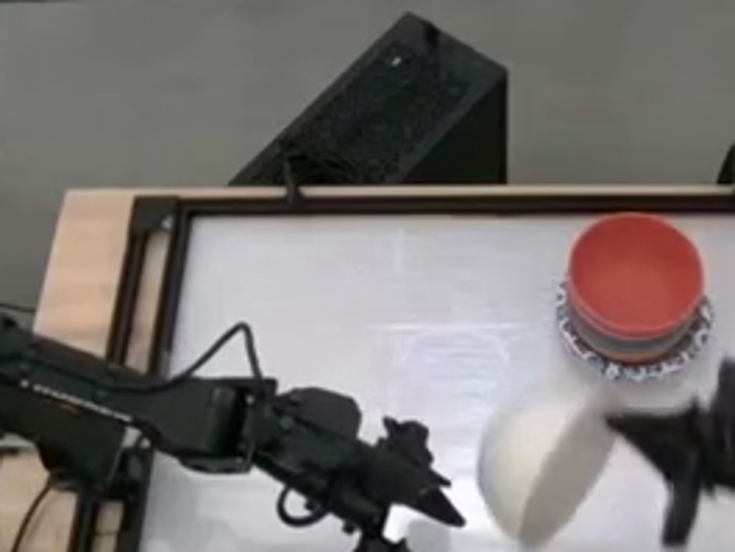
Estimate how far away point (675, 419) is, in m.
0.75
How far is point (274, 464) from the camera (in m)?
0.77
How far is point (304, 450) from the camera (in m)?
0.70
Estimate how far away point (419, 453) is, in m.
0.78
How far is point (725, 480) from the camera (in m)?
0.71
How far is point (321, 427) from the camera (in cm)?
70.9
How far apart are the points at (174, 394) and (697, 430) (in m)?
0.44
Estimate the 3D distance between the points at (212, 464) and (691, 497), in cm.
39.1
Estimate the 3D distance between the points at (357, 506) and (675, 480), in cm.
27.8
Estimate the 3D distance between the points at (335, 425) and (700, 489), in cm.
29.2
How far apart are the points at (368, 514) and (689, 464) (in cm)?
28.4
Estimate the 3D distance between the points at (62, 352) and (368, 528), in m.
0.29
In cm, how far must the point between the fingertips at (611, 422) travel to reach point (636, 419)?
2.2
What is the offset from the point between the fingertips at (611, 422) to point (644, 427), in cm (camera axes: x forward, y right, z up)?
-0.9, 2.7, -0.4
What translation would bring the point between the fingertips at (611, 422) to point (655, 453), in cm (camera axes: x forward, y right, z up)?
-1.9, 3.5, -2.4
